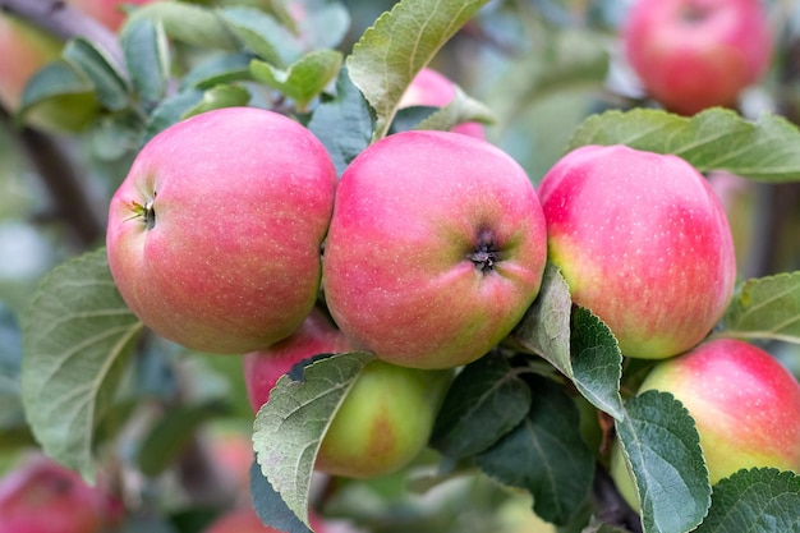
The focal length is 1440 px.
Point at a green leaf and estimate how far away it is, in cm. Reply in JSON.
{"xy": [73, 355], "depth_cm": 48.1}
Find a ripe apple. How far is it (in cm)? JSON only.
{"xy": [224, 230], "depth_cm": 38.9}
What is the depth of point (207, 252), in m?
0.390
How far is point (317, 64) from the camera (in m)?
0.452
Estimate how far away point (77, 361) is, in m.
0.482
